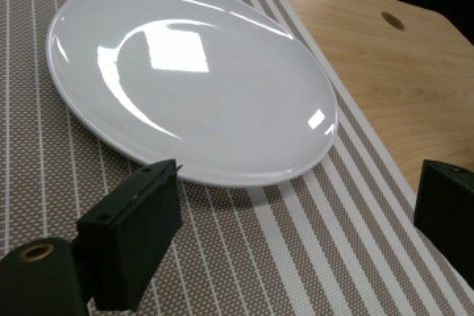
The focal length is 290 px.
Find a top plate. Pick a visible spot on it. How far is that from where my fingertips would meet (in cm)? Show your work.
Where the fingertips would meet: at (297, 177), depth ≈ 11.4 cm
Top plate: at (187, 80), depth ≈ 21.0 cm
Forward = object depth - fingertip depth = 21.0 - 11.4 = 9.6 cm
Right of the fingertips ≈ -7.2 cm
Down from the fingertips ≈ -6.4 cm
Straight-line distance = sqrt(forward^2 + right^2 + down^2) = sqrt(9.6^2 + (-7.2)^2 + (-6.4)^2) = 13.6 cm
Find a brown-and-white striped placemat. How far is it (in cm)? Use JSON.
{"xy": [306, 246], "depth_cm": 17.4}
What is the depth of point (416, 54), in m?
0.437
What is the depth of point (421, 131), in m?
0.312
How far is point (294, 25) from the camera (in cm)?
32.6
